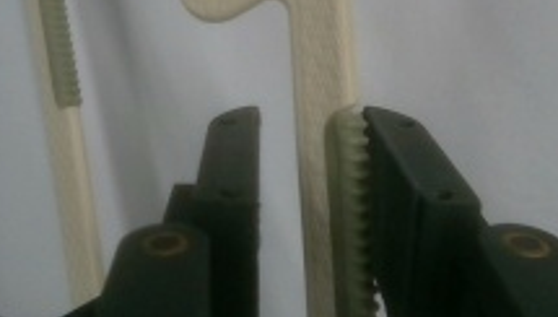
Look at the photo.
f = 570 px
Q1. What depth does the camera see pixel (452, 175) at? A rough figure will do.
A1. 82 mm

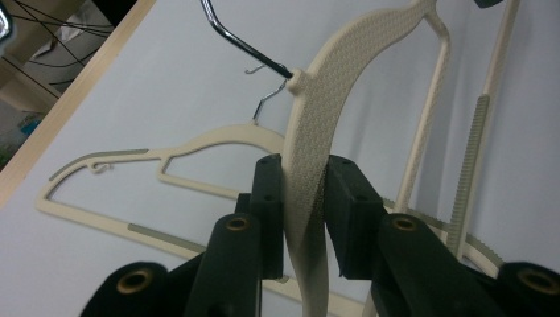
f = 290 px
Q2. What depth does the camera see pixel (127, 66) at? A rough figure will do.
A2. 386 mm

